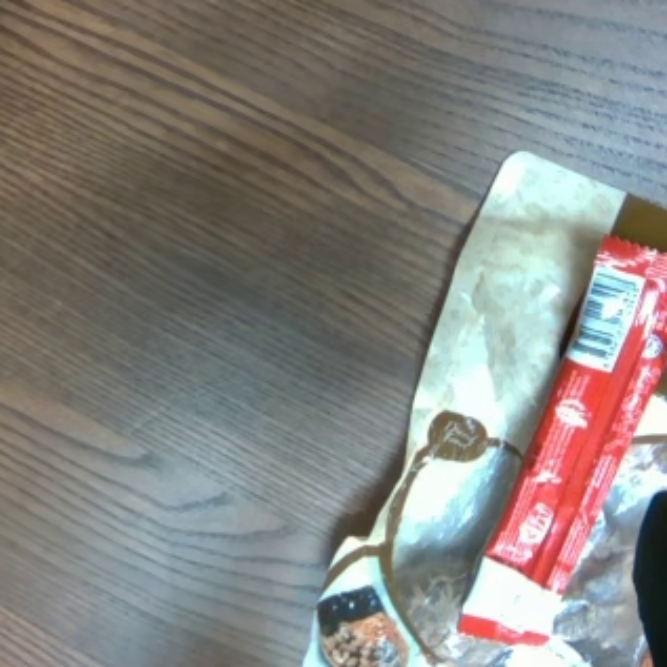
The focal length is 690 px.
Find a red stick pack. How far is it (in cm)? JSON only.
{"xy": [649, 285], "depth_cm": 21.5}
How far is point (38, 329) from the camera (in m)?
0.307
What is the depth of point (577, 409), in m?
0.230
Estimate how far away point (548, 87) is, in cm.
24.4
